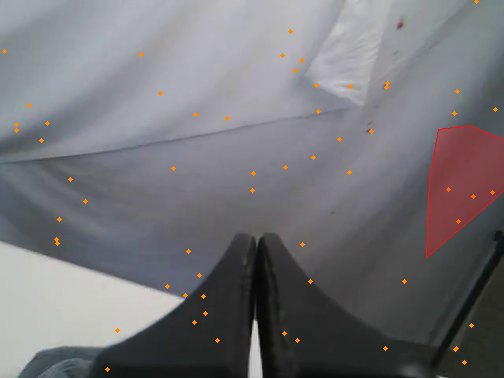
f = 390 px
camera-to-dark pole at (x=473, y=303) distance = 1.13 meters
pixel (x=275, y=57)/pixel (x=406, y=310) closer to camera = pixel (x=275, y=57)
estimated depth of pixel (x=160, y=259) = 1.22 meters
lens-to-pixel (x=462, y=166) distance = 1.02 meters
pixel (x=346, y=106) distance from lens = 0.98 meters
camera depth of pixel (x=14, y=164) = 1.15 meters
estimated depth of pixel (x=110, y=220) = 1.19 meters
